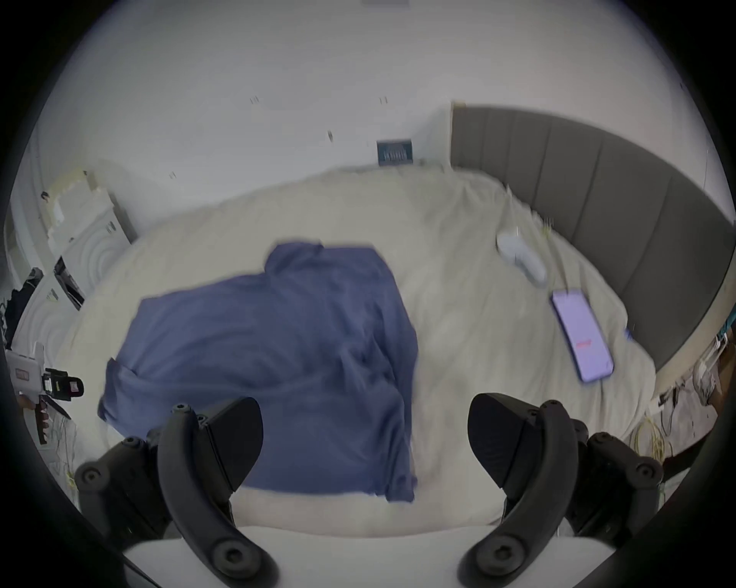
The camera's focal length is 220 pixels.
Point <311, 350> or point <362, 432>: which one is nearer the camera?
Point <362, 432>
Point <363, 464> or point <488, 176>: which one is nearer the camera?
Point <363, 464>
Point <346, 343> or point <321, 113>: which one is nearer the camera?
Point <346, 343>
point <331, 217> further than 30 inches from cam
Nope
